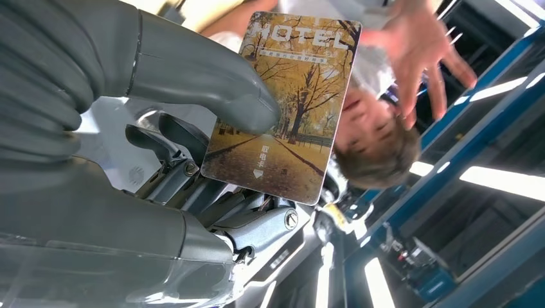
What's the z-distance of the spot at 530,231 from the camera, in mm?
Approximately 1827mm.
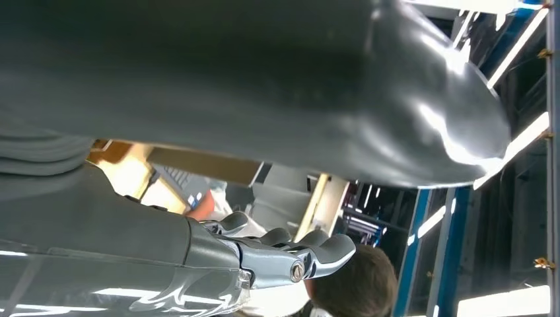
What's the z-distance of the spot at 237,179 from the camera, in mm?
Approximately 414mm.
